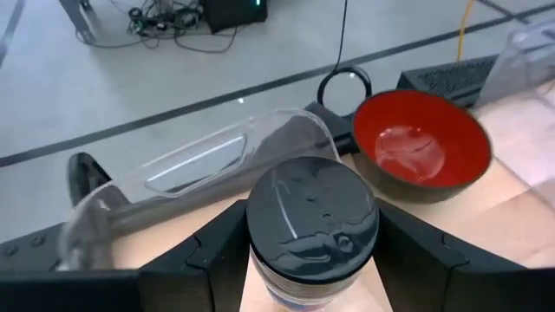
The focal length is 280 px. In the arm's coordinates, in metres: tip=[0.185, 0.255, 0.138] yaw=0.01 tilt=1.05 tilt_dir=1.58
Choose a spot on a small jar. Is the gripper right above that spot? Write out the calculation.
Small jar: pixel (312, 216)
Going straight down, the gripper lands at: (305, 207)
Gap right in the picture: about 0.000 m
Gap up in the picture: about -0.015 m
Picture right, in the arm's axes = (cos(yaw), sin(yaw)) = (cos(0.01), sin(0.01)) = (1.000, 0.010)
Picture up, in the arm's axes = (-sin(yaw), cos(yaw)) = (-0.010, 1.000)
Move = gap right * picture right + gap up * picture up = 0.000 * (1.000, 0.010) + (-0.015) * (-0.010, 1.000) = (0.000, -0.015) m
New position = tip + move = (0.185, 0.255) + (0.000, -0.015) = (0.185, 0.240) m
Distance to move = sqrt(0.000^2 + (-0.015)^2) = 0.015 m
Lined up (within 0.02 m)? 0.015 < 0.02, so yes
